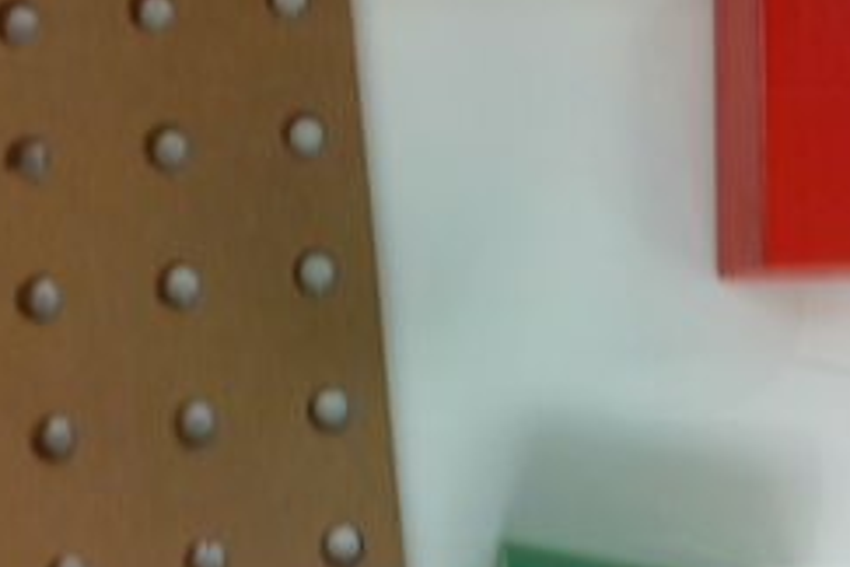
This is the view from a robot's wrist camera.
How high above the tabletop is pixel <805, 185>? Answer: 2.8 centimeters
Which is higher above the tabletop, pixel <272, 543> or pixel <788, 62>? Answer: Pixel <788, 62>
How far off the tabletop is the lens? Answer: 20.1 centimeters
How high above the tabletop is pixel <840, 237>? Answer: 2.8 centimeters
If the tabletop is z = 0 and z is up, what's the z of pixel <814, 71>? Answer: 2.8 centimeters
